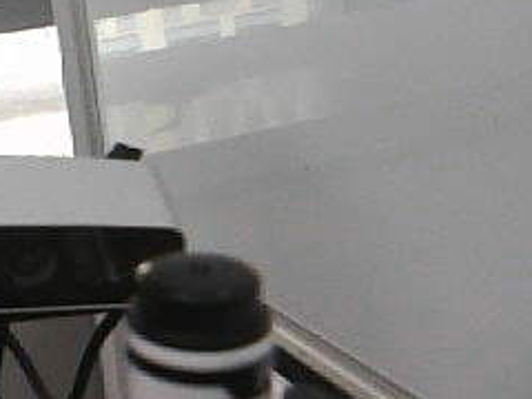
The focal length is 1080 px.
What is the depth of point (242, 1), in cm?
53.2
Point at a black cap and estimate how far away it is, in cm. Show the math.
Location: (196, 300)
Endpoints: (134, 301), (258, 301)
Apparent span = 258 - 134 = 124 px
Physical span ≈ 1.2 cm
Depth = focal length × physical span / apparent span = 1080 × 1.2 / 124 = 10.5 cm
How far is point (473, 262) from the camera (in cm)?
39.7
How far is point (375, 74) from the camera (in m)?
0.435
